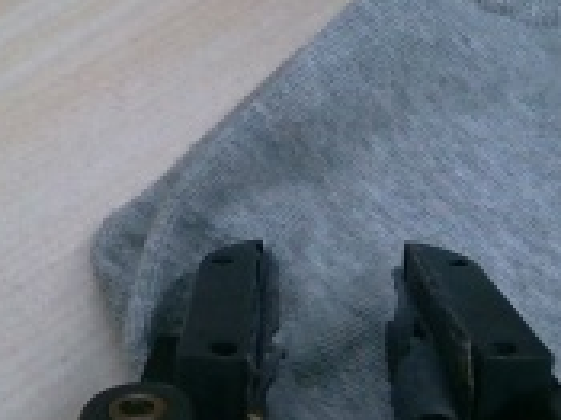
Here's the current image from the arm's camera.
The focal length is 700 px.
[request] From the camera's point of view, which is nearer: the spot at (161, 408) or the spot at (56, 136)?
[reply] the spot at (161, 408)
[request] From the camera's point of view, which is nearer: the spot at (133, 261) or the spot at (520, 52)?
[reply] the spot at (133, 261)
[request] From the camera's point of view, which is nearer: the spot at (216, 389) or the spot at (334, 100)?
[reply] the spot at (216, 389)
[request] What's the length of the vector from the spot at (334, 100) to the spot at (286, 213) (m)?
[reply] roughly 0.027 m
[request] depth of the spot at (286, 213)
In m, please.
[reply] roughly 0.110 m
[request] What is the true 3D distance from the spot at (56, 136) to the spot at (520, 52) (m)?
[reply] roughly 0.095 m
